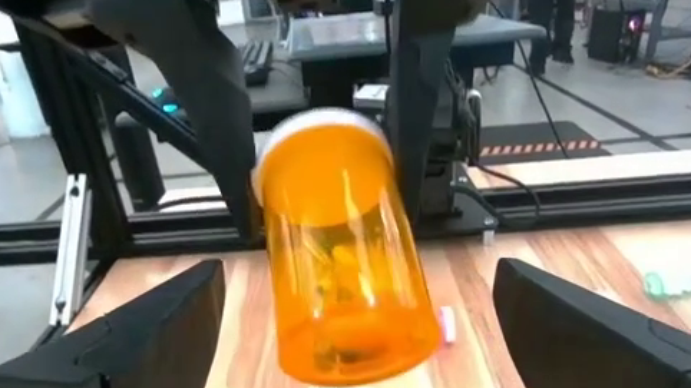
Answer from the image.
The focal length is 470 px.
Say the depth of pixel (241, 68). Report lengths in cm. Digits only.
16.0
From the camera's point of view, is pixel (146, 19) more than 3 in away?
yes
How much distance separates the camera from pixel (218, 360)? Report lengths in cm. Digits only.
36.9
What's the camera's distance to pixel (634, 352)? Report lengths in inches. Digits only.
2.6
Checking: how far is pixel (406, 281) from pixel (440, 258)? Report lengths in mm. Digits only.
380
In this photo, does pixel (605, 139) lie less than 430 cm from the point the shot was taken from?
yes
